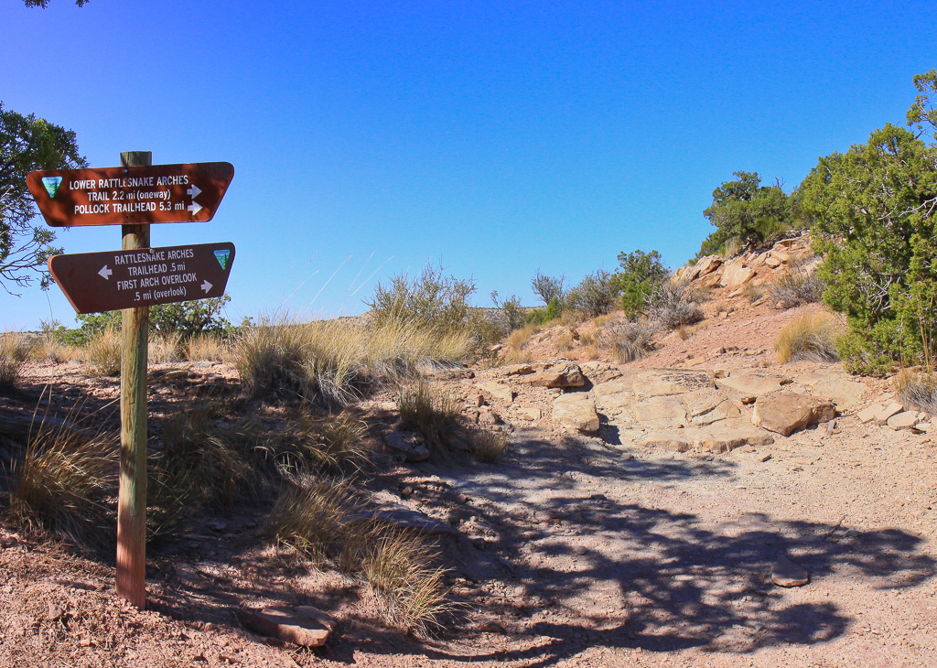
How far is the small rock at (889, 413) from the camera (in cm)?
759.8
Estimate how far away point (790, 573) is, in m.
4.96
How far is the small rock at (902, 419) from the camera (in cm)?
738.3
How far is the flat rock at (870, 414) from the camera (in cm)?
780.1
